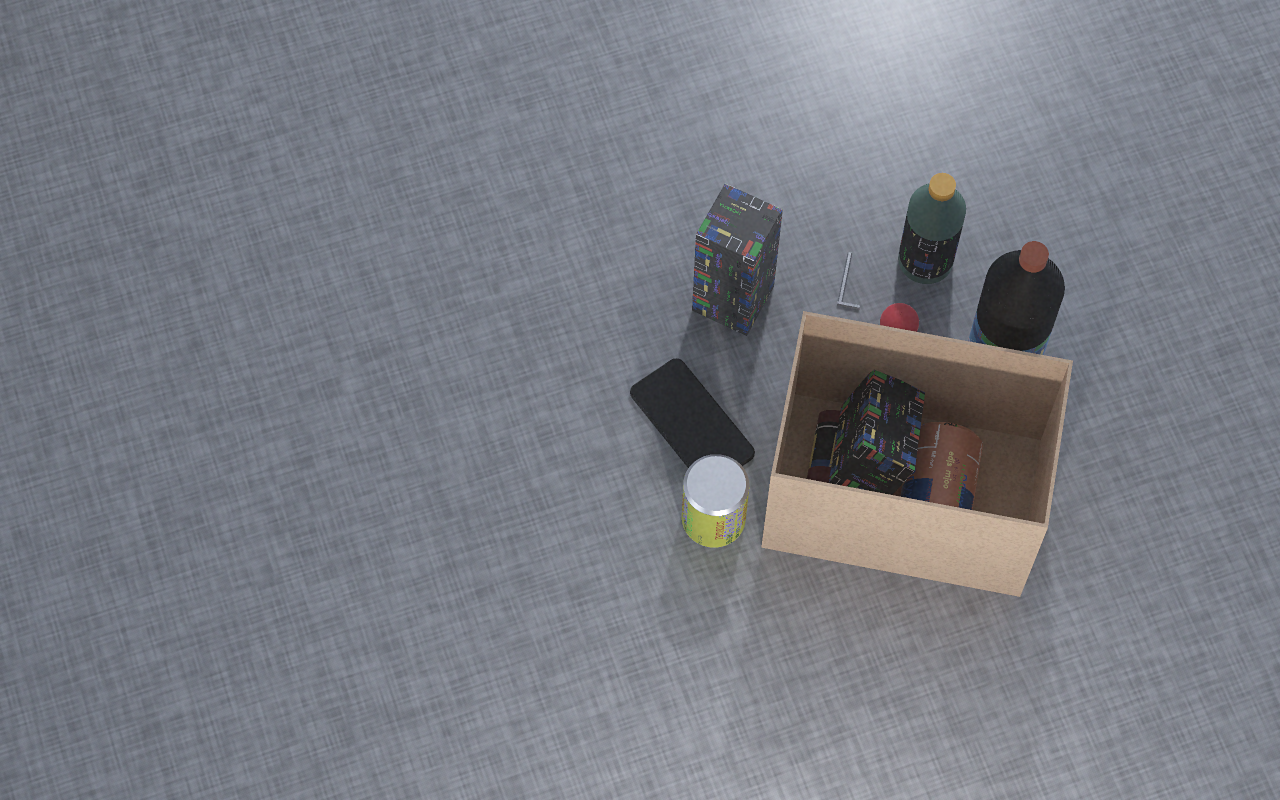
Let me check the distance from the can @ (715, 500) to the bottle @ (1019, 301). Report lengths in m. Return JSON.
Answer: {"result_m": 0.40}
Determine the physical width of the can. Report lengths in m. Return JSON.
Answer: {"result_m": 0.07}
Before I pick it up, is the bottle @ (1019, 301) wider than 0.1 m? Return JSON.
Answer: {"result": false}
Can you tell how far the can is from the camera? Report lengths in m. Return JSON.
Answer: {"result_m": 2.99}
